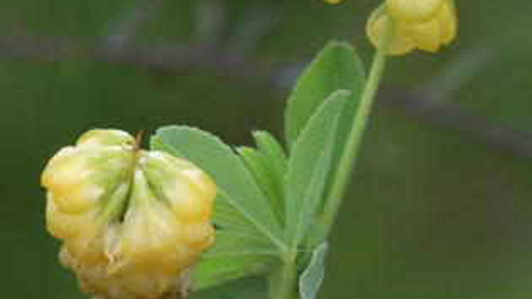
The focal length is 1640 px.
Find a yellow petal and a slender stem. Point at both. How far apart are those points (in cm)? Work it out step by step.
Yellow petal: at (147, 227), depth ≈ 9.5 cm
Slender stem: at (357, 130), depth ≈ 10.4 cm
Gap across the image ≈ 1.3 cm
Depth gap = 10.4 - 9.5 = 0.9 cm
Distance = √(gap across the image² + depth gap²) = √(1.3² + 0.9²) = 1.6 cm
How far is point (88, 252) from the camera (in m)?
0.097
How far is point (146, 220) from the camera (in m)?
0.095
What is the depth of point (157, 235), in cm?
9.5
